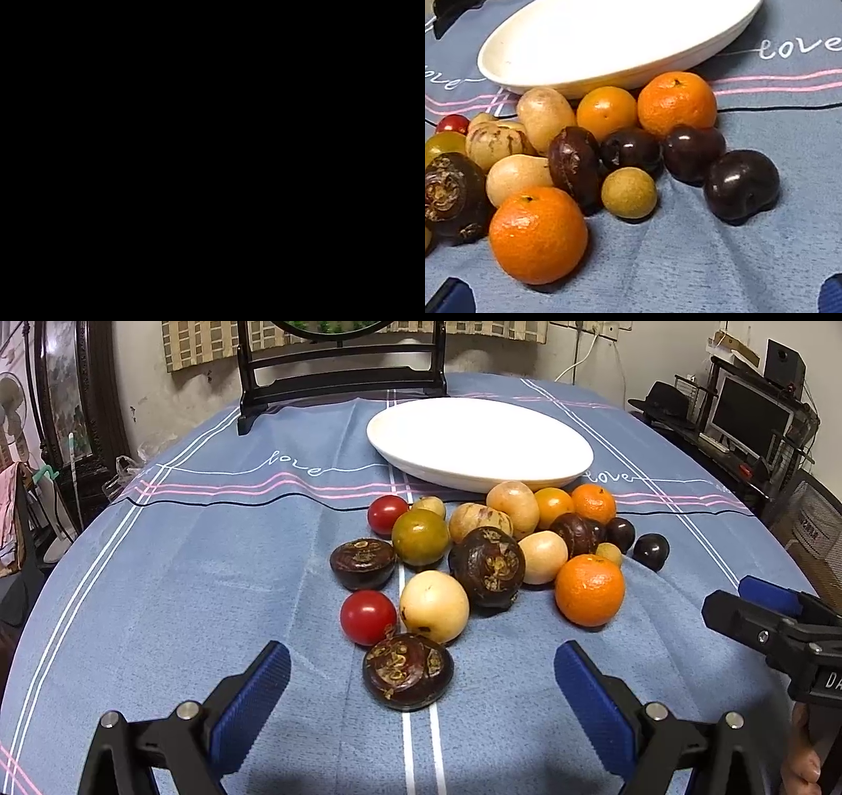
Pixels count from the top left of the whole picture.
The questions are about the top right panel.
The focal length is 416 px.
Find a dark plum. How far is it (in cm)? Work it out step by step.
Position in the image: (741, 183)
Edges: (706, 202), (775, 166)
Apparent size = √((775 - 706)² + (202 - 166)²) = 78 px
Real size ≈ 3.5 cm
Depth = focal length · real size / apparent size = 416 · 3.5 / 78 = 18.7 cm
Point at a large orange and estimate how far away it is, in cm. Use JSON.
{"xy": [537, 234], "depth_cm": 16.9}
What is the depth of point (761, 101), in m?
0.247
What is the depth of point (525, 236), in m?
0.169
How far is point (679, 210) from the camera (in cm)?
19.7
